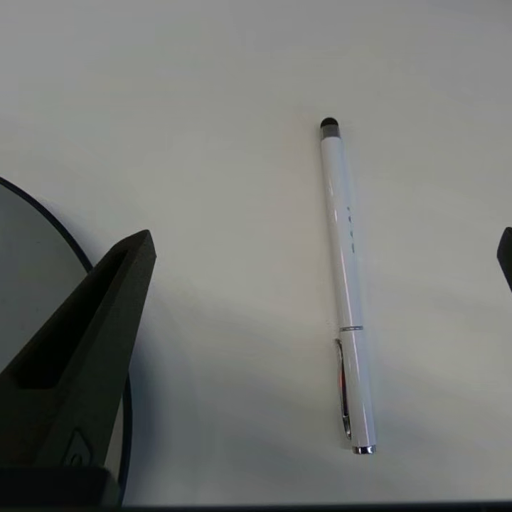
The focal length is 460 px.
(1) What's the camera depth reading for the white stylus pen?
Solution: 7 inches
